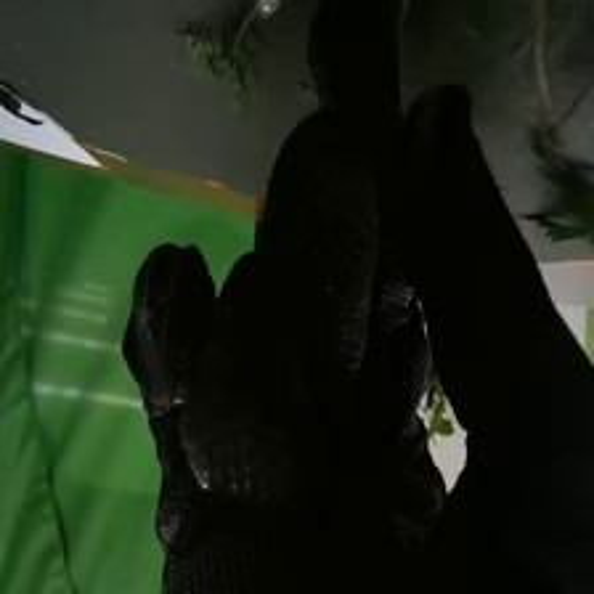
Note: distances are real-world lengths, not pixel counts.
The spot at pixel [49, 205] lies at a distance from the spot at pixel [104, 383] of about 16.8 inches.
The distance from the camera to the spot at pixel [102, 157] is 11.2 inches.
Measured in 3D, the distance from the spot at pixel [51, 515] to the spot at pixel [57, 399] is 10.4 inches.
